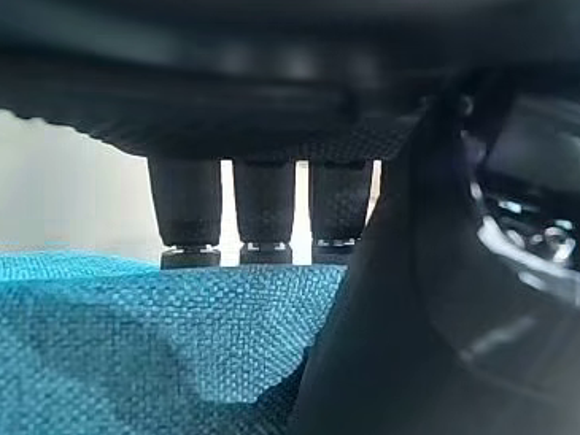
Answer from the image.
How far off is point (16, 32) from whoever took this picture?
0.069 meters

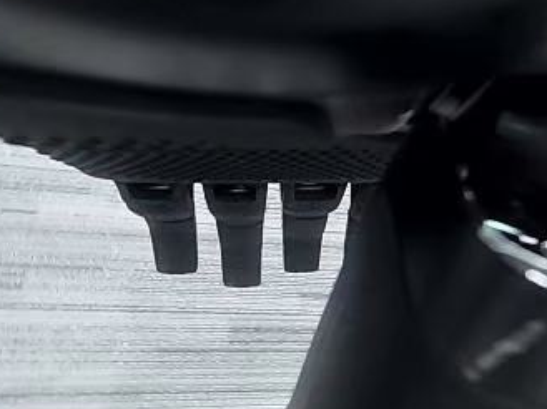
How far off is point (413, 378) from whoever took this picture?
0.062 meters

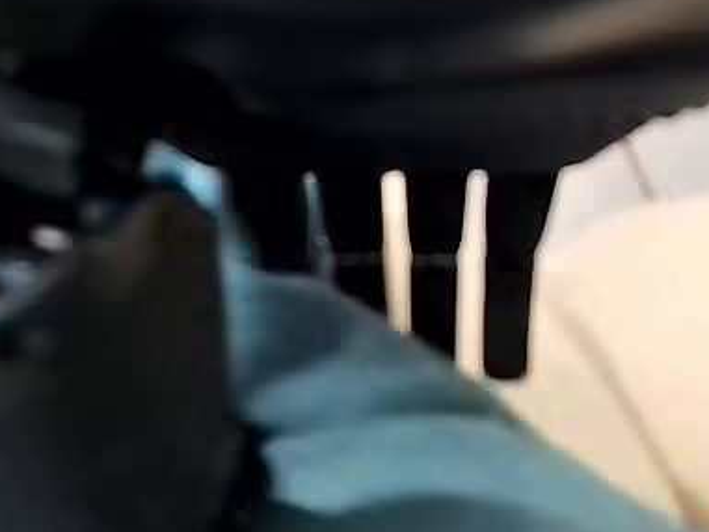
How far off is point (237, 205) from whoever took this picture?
0.120 meters

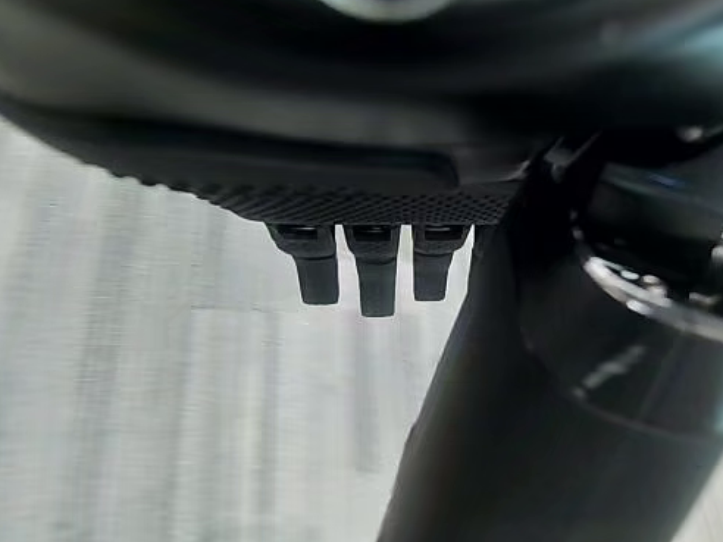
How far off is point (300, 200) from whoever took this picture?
0.086 meters

